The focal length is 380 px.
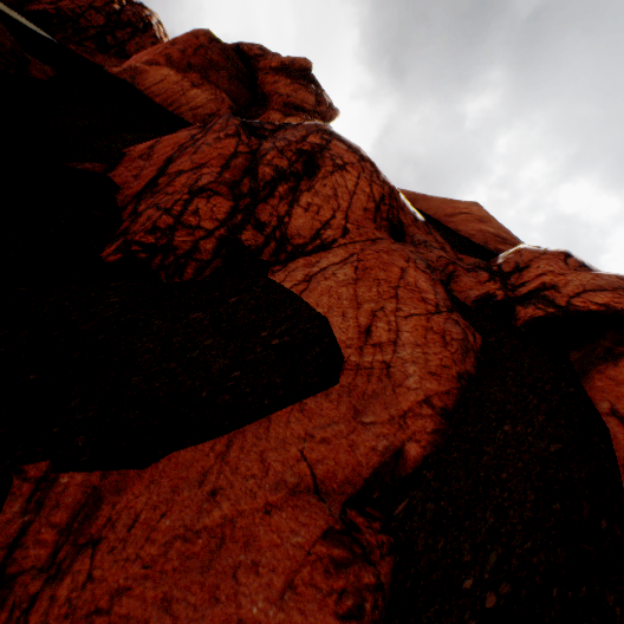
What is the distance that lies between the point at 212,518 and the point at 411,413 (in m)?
2.26

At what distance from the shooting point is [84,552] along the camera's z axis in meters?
2.79

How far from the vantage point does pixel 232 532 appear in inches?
115

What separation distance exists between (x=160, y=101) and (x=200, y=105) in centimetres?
200

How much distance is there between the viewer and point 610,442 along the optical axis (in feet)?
15.1

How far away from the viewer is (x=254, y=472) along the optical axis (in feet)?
10.8

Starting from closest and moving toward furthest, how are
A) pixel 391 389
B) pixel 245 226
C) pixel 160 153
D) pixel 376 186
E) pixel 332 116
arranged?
pixel 391 389, pixel 245 226, pixel 376 186, pixel 160 153, pixel 332 116

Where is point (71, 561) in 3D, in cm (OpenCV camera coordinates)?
(-175, 180, 273)

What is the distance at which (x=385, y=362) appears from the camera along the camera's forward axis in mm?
4581

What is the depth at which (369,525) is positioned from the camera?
3395 millimetres

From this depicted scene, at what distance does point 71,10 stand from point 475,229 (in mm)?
36636

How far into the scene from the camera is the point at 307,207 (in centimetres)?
627

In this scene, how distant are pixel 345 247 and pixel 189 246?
241 centimetres

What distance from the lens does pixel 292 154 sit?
6503mm

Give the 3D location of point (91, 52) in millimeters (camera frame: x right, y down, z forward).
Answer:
(-18189, -21478, 28843)

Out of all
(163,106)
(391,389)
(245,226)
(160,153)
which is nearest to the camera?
(391,389)

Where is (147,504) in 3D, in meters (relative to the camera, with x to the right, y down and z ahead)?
(-1.34, 1.55, 3.07)

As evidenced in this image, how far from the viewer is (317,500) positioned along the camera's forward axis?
3.37 metres

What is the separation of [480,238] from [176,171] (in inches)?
287

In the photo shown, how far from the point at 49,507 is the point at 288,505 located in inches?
75.5

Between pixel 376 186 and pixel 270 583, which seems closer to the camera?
pixel 270 583

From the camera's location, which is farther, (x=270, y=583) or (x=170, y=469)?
(x=170, y=469)
